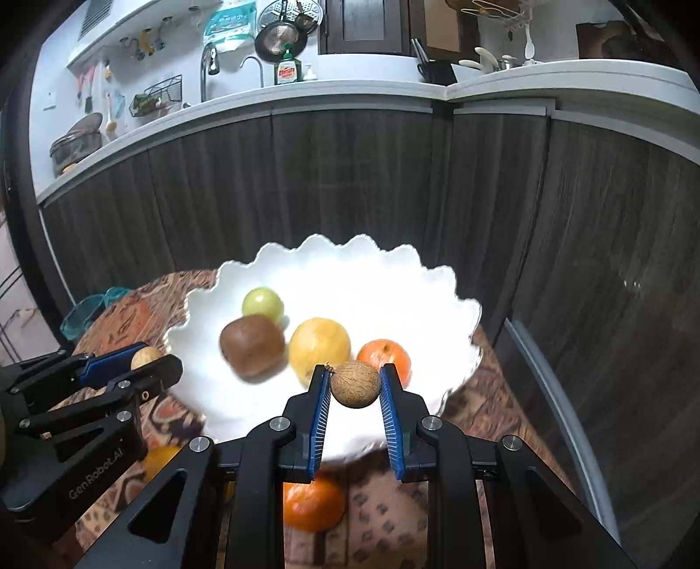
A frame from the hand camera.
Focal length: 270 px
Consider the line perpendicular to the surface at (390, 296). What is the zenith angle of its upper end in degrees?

Roughly 42°

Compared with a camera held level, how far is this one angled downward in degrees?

Roughly 34°

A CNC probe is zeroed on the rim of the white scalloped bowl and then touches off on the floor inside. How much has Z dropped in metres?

Roughly 0.061 m

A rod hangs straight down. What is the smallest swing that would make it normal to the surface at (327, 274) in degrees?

Roughly 44°

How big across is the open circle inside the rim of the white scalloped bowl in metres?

Roughly 0.266 m

